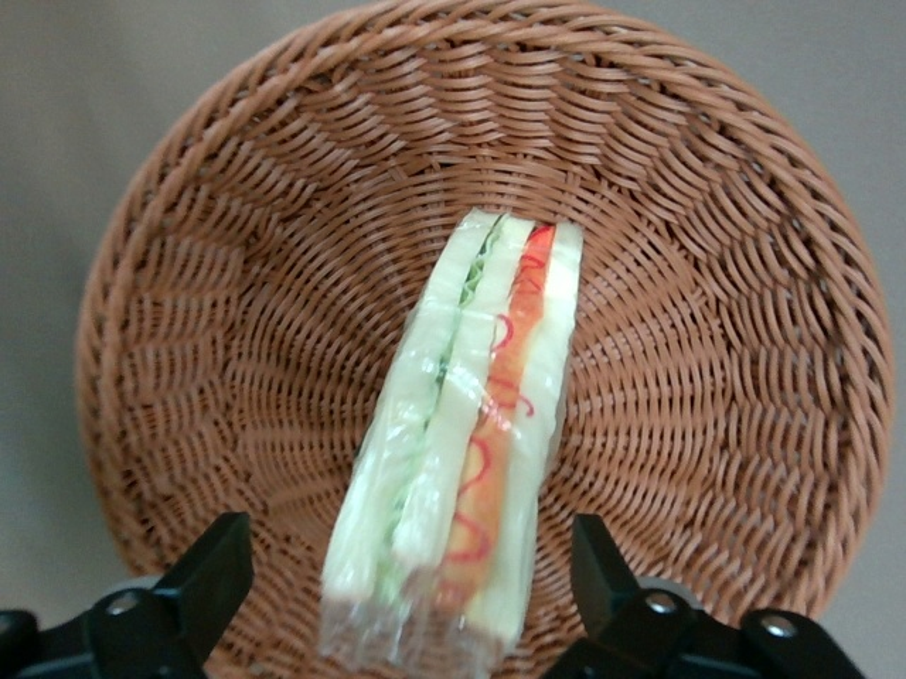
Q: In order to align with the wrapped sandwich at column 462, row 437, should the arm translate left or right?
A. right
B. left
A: A
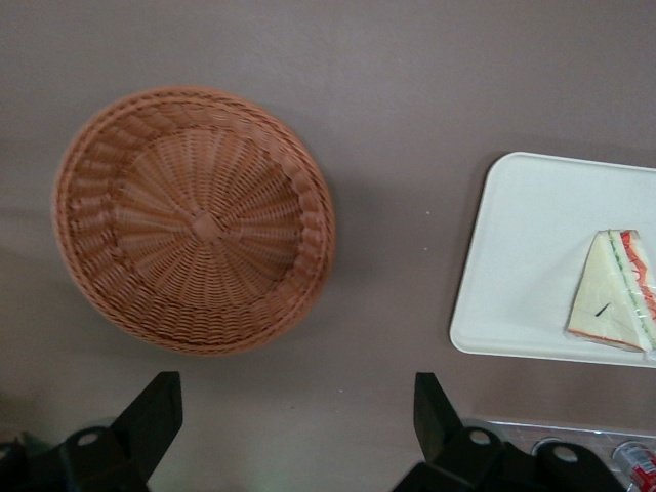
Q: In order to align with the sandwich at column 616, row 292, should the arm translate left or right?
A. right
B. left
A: A
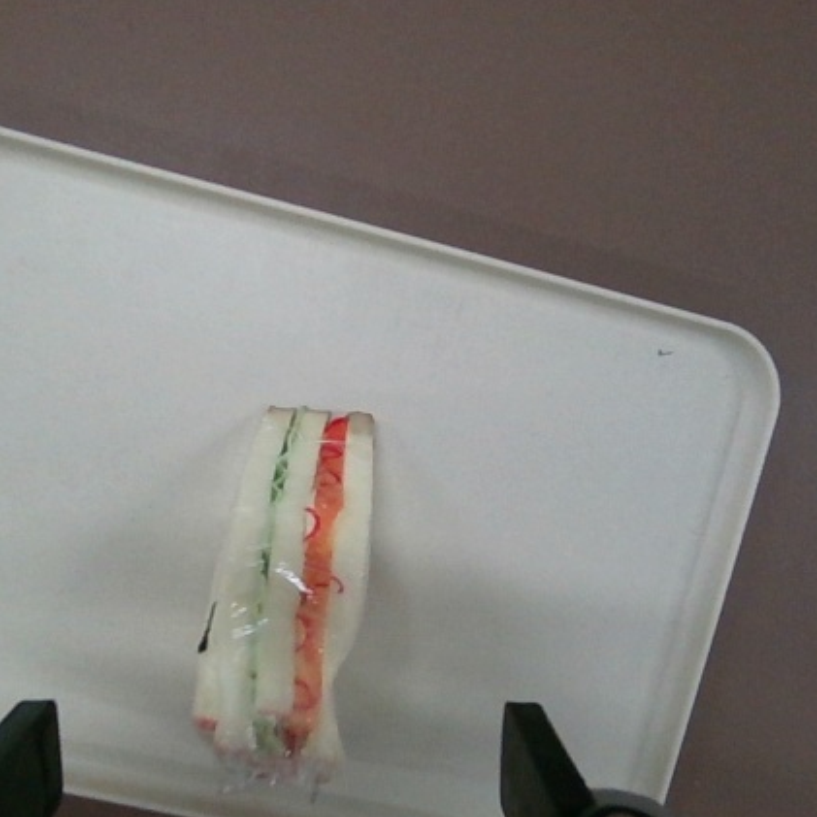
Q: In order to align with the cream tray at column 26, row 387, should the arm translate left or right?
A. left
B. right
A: A
